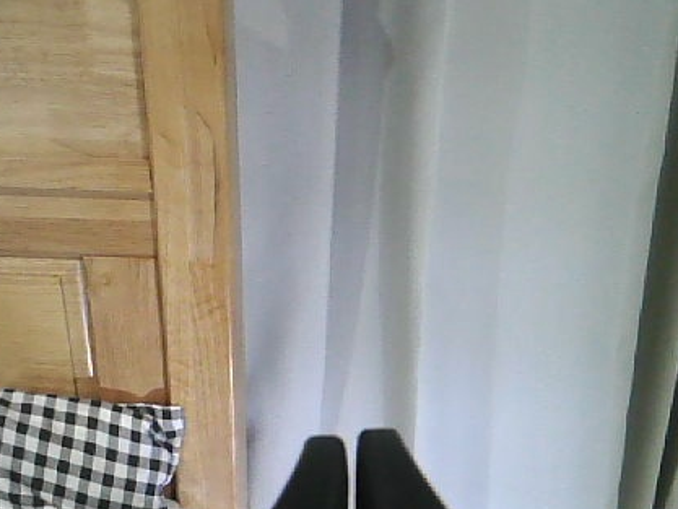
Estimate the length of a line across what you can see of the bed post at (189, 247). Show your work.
Real size ≈ 6.8 cm
Endpoints: (156, 250), (237, 245)
Size in the image = √((237 − 156)² + (250 − 245)²) = 81 px
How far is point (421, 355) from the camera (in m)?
0.770
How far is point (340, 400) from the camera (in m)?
0.867
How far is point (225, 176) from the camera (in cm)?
65.3
